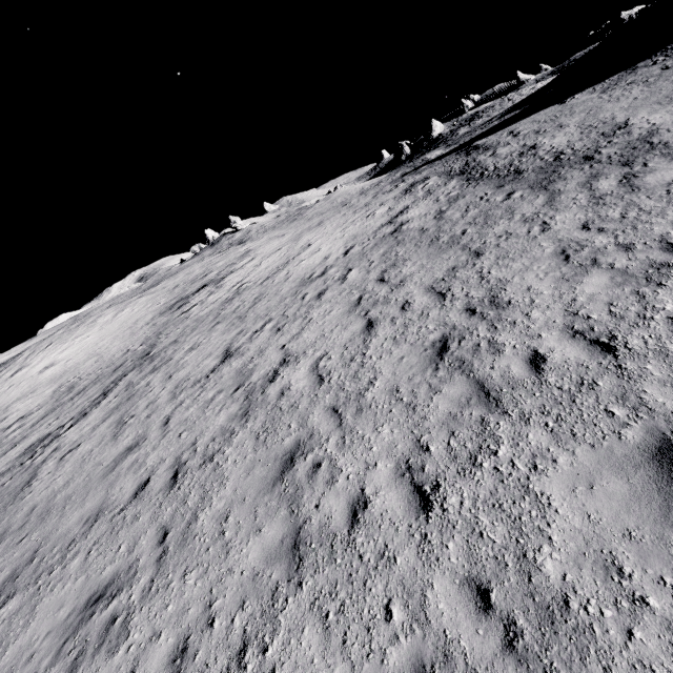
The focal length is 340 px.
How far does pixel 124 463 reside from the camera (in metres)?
9.30

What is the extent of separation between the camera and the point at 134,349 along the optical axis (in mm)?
17500

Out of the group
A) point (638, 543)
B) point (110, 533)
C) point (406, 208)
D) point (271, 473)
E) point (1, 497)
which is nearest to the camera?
point (638, 543)

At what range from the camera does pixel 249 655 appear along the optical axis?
4375mm

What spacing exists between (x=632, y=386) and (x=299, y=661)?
5.97 m

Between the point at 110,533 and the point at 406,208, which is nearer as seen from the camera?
the point at 110,533

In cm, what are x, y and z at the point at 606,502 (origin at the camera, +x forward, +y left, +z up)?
(409, -328, -201)

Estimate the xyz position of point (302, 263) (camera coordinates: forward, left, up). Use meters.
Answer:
(17.80, 1.81, 3.87)

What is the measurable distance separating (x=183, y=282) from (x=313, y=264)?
14.6 metres

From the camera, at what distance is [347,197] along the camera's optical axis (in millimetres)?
34594

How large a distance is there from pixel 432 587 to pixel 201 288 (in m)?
22.3

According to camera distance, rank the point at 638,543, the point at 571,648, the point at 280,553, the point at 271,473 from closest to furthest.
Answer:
1. the point at 571,648
2. the point at 638,543
3. the point at 280,553
4. the point at 271,473

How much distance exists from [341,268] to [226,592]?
38.5 feet

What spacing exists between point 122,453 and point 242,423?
4.19 meters

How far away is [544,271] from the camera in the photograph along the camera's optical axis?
27.1 feet

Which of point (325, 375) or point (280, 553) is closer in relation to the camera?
point (280, 553)

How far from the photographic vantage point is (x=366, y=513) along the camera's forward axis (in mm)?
5250

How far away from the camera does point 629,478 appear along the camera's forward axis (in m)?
4.18

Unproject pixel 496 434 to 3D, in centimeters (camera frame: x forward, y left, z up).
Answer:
(539, -257, -157)

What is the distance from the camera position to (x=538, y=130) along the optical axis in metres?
19.1

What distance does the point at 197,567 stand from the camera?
575 centimetres

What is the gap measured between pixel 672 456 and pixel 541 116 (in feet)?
83.4

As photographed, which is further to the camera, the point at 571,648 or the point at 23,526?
the point at 23,526
